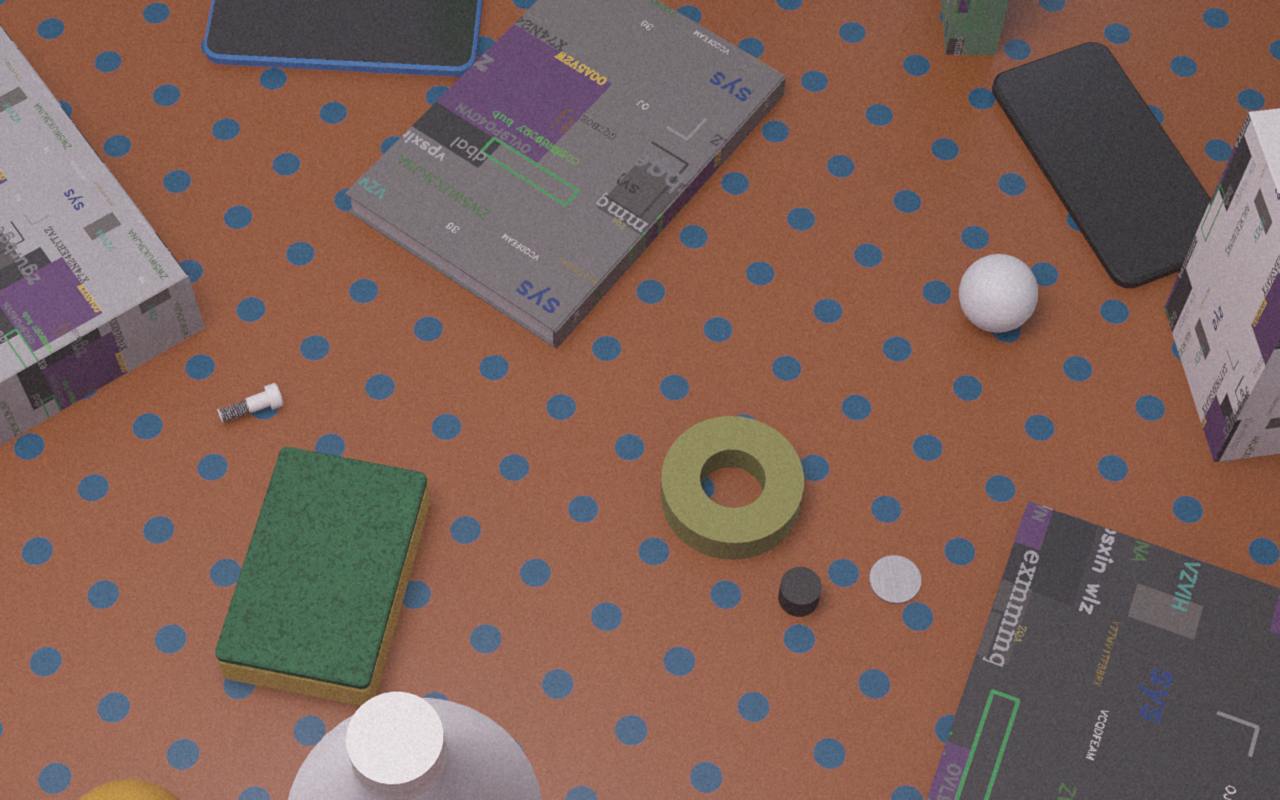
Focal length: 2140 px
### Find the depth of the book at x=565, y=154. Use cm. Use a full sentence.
The depth of the book at x=565, y=154 is 113.1 centimetres.

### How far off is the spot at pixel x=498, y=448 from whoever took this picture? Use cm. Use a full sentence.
The camera sees the spot at pixel x=498, y=448 at a depth of 106.4 centimetres.

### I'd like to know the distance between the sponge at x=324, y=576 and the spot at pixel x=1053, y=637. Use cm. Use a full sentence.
The estimated distance from the spot at pixel x=1053, y=637 to the sponge at x=324, y=576 is 34.3 centimetres.

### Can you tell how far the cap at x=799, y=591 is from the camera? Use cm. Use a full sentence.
The cap at x=799, y=591 lies at roughly 101.2 centimetres from the camera.

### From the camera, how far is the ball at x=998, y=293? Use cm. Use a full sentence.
The ball at x=998, y=293 is at a depth of 107.1 centimetres.

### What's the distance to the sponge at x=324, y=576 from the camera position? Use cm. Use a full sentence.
From where the picture was taken, the sponge at x=324, y=576 is about 99.7 centimetres away.

